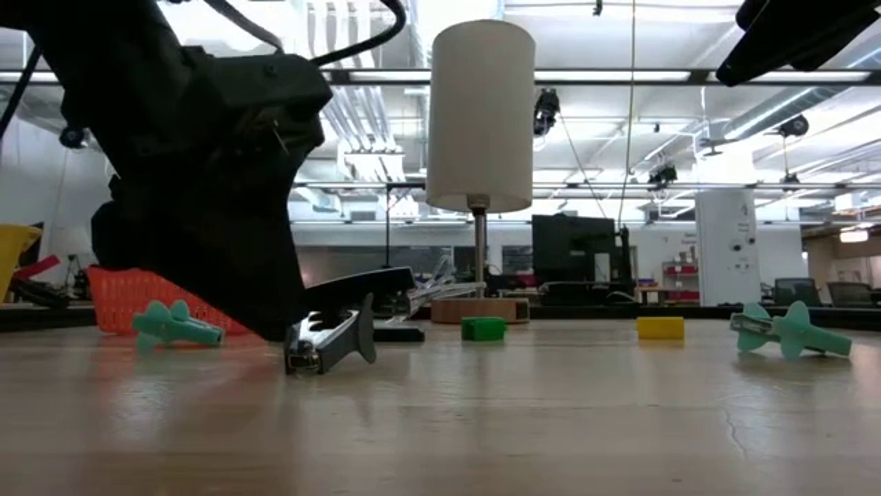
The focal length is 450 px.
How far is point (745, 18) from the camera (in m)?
0.300
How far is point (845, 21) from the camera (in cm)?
22.0
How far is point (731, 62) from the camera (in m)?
0.215
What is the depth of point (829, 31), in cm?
22.1
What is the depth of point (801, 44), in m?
0.222
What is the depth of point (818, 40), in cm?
22.1
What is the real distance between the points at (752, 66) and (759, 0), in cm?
12.0
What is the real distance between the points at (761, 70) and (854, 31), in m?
0.050
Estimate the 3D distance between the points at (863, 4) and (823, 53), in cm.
9.2
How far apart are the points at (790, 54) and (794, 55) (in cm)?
0.4
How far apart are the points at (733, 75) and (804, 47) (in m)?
0.034
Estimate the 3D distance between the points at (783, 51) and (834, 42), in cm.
5.3
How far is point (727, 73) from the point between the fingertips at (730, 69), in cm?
0.6
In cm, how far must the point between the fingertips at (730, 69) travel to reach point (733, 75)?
0.6
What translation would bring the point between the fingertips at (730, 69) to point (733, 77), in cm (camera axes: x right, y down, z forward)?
0.4, 0.2, 0.4
